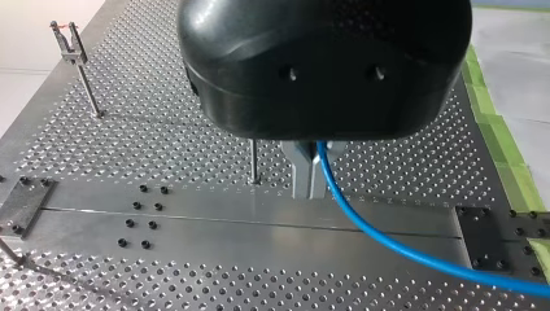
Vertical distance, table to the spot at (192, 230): 0.0 cm
